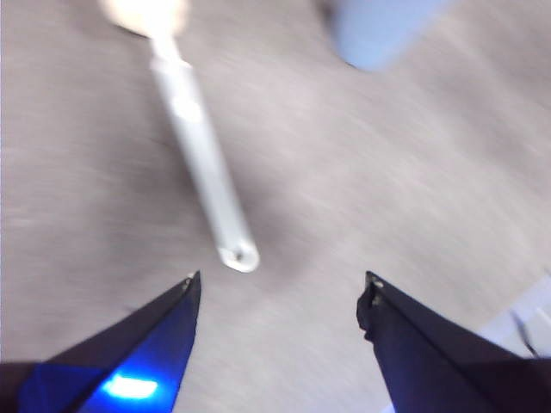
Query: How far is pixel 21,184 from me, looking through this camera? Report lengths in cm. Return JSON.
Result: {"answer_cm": 26.6}
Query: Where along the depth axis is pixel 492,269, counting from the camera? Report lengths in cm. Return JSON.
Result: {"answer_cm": 30.8}
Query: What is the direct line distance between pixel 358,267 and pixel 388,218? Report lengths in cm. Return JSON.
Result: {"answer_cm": 4.8}
